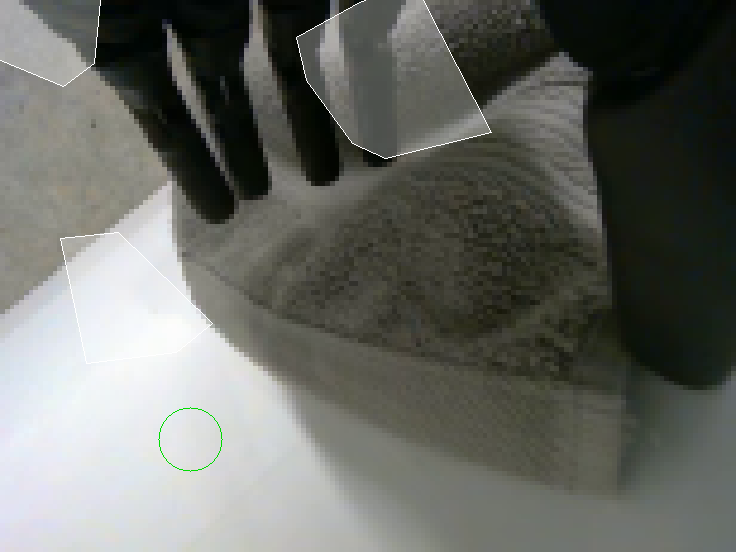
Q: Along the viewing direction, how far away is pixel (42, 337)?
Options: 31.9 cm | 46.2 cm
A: 31.9 cm
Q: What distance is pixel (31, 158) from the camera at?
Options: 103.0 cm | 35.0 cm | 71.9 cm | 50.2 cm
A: 50.2 cm
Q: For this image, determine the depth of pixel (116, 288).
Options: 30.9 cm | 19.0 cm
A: 30.9 cm
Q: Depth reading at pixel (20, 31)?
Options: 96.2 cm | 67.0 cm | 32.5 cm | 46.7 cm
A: 46.7 cm
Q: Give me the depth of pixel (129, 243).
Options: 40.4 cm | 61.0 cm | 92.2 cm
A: 40.4 cm
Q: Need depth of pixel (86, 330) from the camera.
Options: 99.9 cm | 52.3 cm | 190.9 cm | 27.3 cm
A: 27.3 cm
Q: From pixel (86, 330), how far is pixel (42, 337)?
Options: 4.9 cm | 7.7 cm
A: 7.7 cm
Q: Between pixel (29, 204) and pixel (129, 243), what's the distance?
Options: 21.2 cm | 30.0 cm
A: 21.2 cm
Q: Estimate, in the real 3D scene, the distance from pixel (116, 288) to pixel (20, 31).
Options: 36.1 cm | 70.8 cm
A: 36.1 cm
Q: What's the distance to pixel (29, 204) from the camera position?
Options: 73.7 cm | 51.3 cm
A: 51.3 cm
